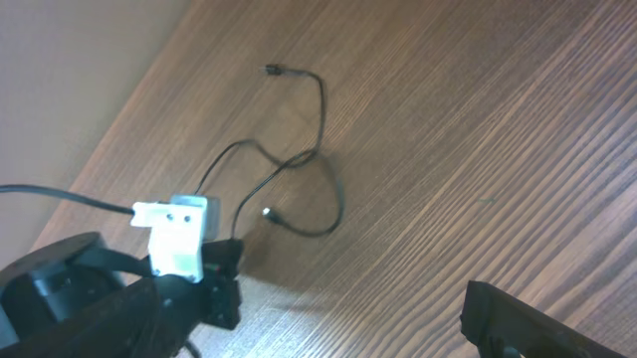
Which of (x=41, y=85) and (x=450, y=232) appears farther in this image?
(x=41, y=85)

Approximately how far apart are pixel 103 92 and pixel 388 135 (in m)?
0.496

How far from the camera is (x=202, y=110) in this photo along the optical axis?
479 mm

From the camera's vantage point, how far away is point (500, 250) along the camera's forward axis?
11.16 inches

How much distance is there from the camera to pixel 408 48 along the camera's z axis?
1.170 feet

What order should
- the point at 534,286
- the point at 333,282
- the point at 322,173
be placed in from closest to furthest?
the point at 534,286, the point at 333,282, the point at 322,173

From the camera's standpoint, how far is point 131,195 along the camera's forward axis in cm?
51.3

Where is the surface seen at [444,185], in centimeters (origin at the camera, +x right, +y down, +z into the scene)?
(12.6, 0.7, 31.4)

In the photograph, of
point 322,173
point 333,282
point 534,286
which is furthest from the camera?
point 322,173

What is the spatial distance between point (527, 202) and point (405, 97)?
0.507 ft

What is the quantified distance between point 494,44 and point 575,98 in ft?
0.295

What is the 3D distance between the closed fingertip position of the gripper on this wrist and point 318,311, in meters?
0.272

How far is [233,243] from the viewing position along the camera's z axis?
362 mm

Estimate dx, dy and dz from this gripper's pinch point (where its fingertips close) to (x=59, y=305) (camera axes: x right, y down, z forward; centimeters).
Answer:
(-15.8, 4.4, 10.3)

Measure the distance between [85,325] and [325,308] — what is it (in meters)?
0.303

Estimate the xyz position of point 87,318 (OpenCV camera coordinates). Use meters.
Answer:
(-0.048, 0.029, 0.067)

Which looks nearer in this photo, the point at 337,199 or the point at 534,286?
the point at 534,286

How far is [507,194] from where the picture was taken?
0.949ft

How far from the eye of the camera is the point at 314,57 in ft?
1.347

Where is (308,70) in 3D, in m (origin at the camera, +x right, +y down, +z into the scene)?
(-0.009, -0.138, 0.411)

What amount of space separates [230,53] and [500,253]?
0.430 metres

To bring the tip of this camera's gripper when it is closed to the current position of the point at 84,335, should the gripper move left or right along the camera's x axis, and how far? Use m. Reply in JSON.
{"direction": "left", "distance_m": 0.046}

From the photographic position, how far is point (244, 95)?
449 millimetres

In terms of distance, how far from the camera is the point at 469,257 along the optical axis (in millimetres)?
293

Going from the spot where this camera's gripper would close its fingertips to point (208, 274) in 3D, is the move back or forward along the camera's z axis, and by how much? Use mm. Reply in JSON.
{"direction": "forward", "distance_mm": 194}

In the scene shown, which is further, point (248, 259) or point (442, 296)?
point (248, 259)

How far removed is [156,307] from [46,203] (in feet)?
2.223
